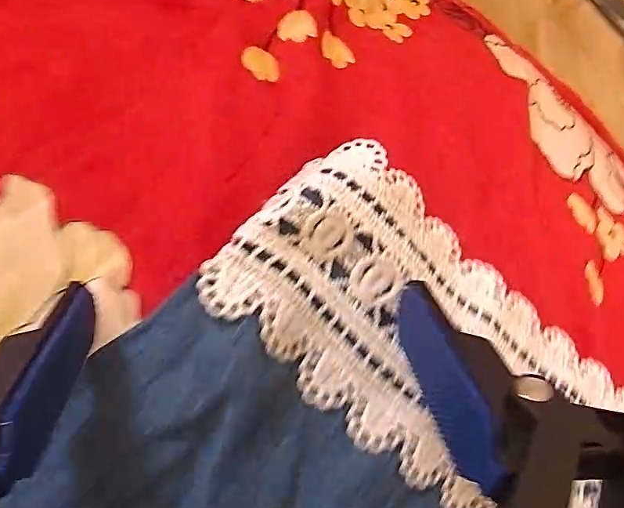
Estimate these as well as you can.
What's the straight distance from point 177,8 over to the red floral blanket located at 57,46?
approximately 5.0cm

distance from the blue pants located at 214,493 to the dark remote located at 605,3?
approximately 47.2cm

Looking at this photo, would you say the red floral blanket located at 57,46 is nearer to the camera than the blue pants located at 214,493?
nope

